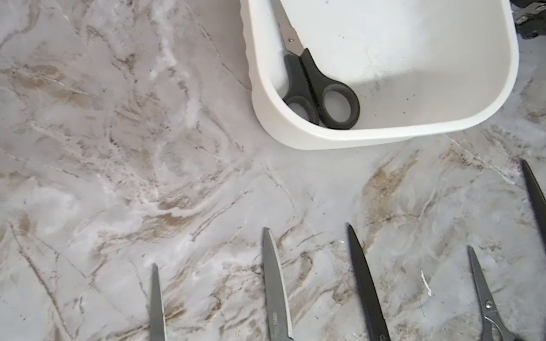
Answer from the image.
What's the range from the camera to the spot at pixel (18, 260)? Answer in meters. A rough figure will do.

~0.22 m

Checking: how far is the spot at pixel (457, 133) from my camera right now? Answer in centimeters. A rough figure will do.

~33 cm

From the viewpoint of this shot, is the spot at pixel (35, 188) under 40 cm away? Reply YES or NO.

YES

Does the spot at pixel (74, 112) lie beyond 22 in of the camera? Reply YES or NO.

NO

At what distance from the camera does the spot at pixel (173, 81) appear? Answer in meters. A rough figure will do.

~0.28 m

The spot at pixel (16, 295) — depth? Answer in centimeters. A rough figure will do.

~22 cm

